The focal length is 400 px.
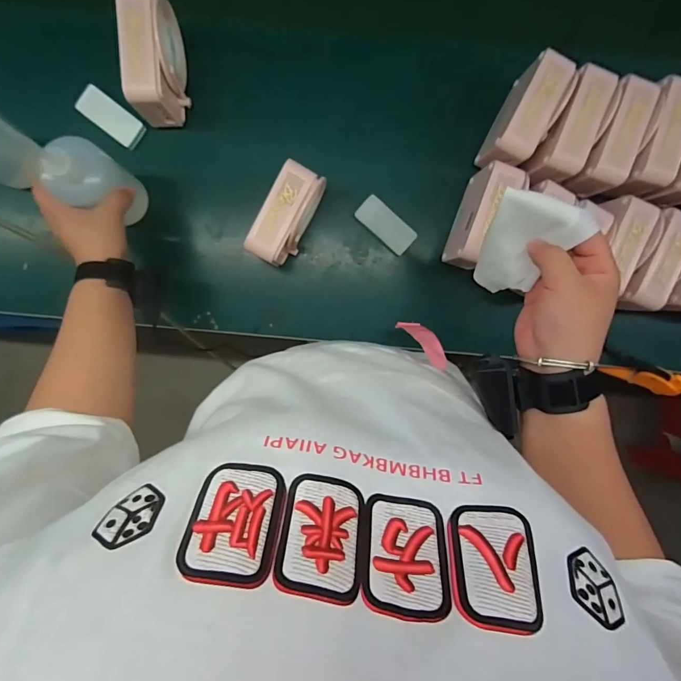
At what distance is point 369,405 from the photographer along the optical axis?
28.1 centimetres

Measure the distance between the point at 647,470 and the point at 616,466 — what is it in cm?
140.9

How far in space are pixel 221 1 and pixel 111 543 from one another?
70.8 cm

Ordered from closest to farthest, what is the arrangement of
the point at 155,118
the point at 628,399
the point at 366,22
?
the point at 155,118 < the point at 366,22 < the point at 628,399

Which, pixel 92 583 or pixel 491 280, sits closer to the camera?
pixel 92 583

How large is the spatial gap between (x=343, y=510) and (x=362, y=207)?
18.44 inches

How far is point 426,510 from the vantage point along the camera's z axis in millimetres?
214

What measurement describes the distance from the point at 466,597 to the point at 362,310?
0.469 metres

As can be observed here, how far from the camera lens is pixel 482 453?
0.251 metres

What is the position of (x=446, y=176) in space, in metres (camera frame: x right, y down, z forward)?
(0.173, -0.268, 0.667)

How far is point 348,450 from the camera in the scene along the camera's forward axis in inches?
8.95

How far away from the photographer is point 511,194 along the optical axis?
33.7 cm

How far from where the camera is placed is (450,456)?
0.790 feet

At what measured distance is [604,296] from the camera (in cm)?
32.0

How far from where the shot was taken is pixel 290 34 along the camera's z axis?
0.626 meters

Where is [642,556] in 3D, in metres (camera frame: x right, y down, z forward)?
(0.245, 0.175, 0.335)

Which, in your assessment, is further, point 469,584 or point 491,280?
point 491,280

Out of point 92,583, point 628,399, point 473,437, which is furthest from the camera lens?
point 628,399

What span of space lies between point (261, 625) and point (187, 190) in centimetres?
64.7

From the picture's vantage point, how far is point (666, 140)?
0.500 meters

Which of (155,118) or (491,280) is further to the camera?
(155,118)

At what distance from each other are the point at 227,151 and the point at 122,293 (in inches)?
13.05

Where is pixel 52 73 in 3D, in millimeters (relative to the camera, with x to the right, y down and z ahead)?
(-449, -416, 618)
